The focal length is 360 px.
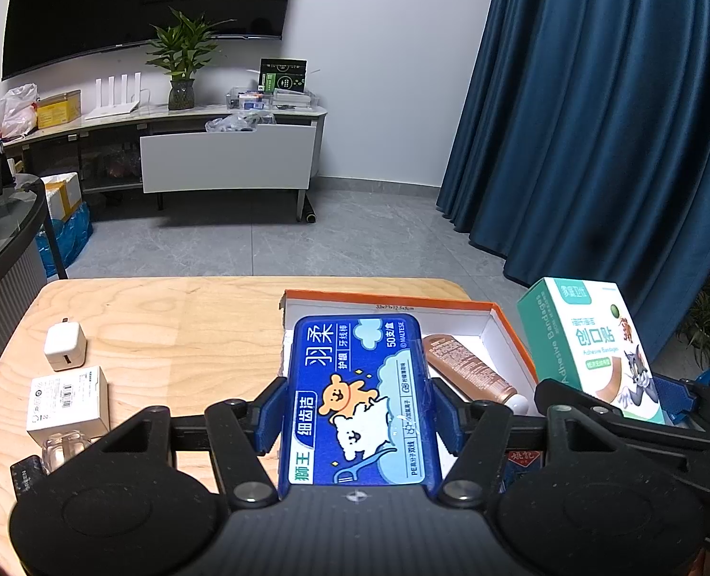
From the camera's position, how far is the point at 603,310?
0.553ft

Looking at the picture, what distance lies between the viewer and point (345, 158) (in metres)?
1.685

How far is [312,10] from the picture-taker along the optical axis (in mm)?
1186

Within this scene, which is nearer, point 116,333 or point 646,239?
point 116,333

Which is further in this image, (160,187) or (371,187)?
(371,187)

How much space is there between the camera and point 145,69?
3.660ft

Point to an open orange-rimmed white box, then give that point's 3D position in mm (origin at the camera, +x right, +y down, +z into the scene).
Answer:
[511,334], at (161, 46, 339)

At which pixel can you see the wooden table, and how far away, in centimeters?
(179,322), 34.3 centimeters

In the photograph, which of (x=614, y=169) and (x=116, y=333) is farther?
(x=614, y=169)

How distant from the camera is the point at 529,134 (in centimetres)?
118.6

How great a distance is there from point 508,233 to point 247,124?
44.15 inches

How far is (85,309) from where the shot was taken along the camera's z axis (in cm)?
32.8

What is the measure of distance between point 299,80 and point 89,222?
1038 millimetres

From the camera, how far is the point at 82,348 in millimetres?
271

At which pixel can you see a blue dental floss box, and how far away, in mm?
(361, 398), 132 mm

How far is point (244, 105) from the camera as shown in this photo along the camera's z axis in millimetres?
1144

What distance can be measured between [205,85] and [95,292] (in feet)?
4.405

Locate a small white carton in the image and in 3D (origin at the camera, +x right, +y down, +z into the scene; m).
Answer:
[70,403], at (-0.231, 0.089, 0.207)

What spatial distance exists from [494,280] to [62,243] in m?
1.591

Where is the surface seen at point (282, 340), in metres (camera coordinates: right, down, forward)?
(-0.073, 0.052, 0.348)

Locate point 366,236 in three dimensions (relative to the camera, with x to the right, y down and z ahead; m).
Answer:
(0.045, -0.208, 1.420)

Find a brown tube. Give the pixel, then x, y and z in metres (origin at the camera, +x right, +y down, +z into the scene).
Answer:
(469,372), at (0.107, 0.078, 0.312)

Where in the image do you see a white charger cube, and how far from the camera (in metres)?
(65,346), 0.250 metres
